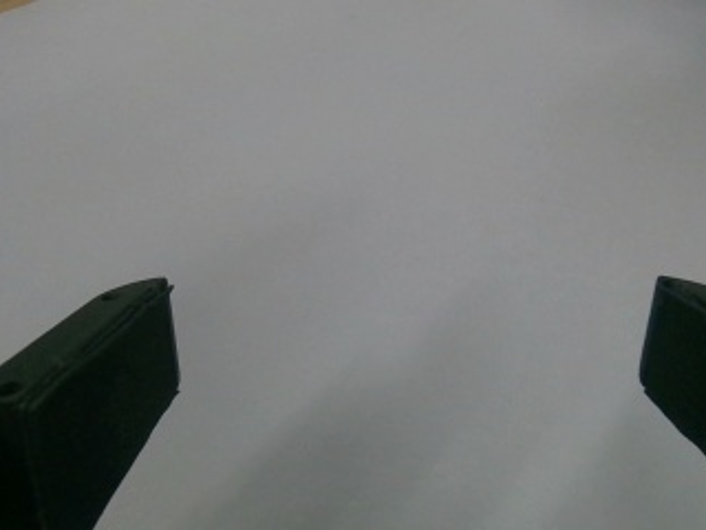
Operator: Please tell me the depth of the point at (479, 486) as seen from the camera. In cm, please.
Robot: 13.1 centimeters, roughly.
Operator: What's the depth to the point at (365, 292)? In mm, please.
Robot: Depth: 170 millimeters.
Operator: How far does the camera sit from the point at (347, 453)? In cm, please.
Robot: Estimated at 13.7 centimeters.
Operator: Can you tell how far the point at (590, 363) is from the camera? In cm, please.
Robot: About 15.2 centimeters from the camera.
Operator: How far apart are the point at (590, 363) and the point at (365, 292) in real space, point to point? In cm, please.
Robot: About 7.7 centimeters, straight-line.
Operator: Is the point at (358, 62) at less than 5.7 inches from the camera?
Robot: No
